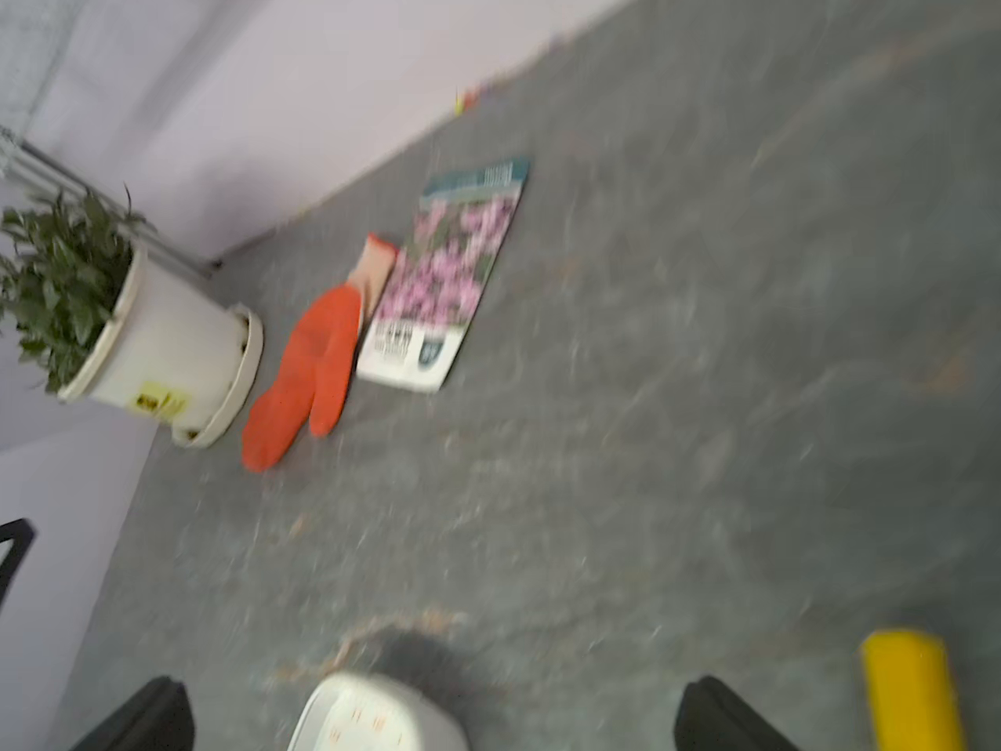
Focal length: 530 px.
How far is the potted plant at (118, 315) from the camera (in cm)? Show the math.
Real span ≈ 15.9 cm
Endpoints: (46, 390), (164, 269)
Apparent span = √((164 - 46)² + (390 - 269)²) = 169 px
Depth = focal length · real span / apparent span = 530 · 15.9 / 169 = 49.9 cm
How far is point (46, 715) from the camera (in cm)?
64.5
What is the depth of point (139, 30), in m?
0.51
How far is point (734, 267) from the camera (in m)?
0.25
